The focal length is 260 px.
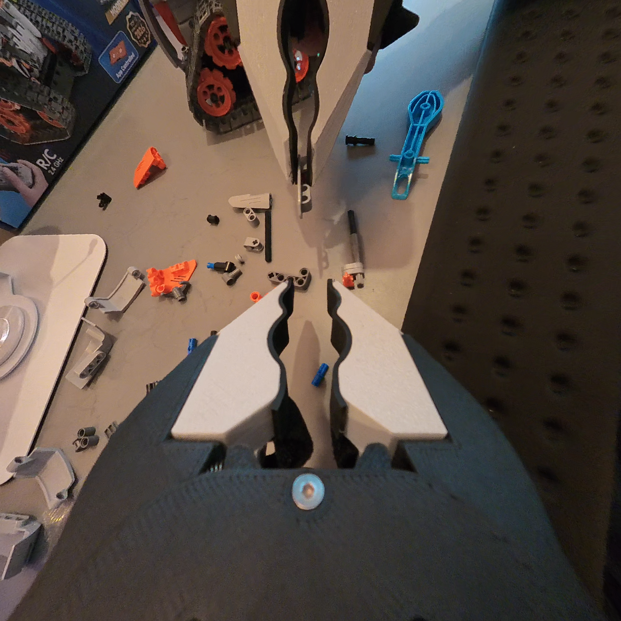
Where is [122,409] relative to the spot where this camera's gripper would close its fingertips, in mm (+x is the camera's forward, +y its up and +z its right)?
(49, -92, -145)

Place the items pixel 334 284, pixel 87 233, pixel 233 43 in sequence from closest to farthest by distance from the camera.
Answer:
pixel 334 284
pixel 233 43
pixel 87 233

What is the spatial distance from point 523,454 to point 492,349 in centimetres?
4.8

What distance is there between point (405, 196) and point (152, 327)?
226mm

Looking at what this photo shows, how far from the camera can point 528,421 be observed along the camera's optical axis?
0.400 ft

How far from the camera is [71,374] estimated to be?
21.8 cm

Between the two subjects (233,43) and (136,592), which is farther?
(233,43)

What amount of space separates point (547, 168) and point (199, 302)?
25.1 centimetres

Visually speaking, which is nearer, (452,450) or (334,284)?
(452,450)

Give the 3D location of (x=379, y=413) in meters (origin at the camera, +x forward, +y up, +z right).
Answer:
(0.067, -0.027, 0.018)

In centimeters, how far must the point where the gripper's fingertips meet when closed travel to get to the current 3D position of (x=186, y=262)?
13.0

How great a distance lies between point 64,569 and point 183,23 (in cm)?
34.1

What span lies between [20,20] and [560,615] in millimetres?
504

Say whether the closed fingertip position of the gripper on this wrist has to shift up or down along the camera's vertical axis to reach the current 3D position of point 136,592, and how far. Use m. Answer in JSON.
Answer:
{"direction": "down", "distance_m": 0.057}

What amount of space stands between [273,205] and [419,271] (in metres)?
0.14

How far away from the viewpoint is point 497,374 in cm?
13.1

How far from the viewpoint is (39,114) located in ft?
0.93

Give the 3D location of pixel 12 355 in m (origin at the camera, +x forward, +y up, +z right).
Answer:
(0.235, -0.040, -0.269)

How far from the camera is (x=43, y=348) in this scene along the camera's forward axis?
0.770 feet

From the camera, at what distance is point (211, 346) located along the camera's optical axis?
0.09m

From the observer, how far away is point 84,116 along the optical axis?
0.32 m

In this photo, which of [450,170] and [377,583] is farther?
[450,170]

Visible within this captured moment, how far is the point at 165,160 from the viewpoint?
0.916 ft

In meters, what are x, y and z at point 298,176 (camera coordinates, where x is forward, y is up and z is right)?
(0.153, 0.078, -0.007)

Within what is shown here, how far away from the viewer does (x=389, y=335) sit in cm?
9.4

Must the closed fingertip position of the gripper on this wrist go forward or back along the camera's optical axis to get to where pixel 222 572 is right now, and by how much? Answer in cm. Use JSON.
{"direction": "back", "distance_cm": 11.2}

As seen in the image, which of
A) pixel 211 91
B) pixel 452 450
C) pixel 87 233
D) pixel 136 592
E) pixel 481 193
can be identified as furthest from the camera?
pixel 87 233
